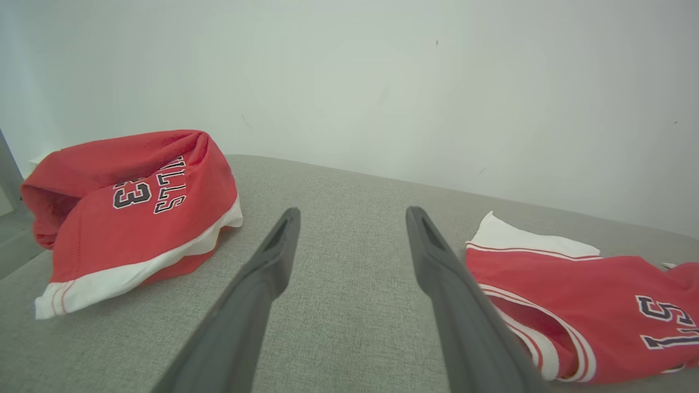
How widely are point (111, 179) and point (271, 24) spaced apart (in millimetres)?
465

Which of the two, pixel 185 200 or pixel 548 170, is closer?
pixel 185 200

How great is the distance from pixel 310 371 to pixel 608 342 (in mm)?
222

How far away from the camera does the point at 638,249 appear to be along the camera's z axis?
1.210 feet

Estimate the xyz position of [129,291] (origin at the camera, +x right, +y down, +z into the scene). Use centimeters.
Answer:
(-18.0, 6.9, 21.0)

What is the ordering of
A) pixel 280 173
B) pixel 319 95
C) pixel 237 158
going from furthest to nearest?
pixel 319 95 → pixel 237 158 → pixel 280 173

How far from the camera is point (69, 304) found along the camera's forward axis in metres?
0.169

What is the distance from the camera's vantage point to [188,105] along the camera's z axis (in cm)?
61.1

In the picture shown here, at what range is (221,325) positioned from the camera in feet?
0.203

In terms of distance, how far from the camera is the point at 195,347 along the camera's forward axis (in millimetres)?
57

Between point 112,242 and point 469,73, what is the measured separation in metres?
0.617

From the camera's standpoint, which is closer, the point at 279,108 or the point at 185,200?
the point at 185,200

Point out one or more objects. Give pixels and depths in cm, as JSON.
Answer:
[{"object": "jersey", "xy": [590, 295], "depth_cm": 21.2}]

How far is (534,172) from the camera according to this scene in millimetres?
597

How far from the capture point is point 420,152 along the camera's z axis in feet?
1.987

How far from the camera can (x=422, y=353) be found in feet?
0.645

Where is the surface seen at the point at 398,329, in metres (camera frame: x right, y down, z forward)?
(0.040, 0.098, 0.209)

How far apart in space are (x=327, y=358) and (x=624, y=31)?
0.755 metres
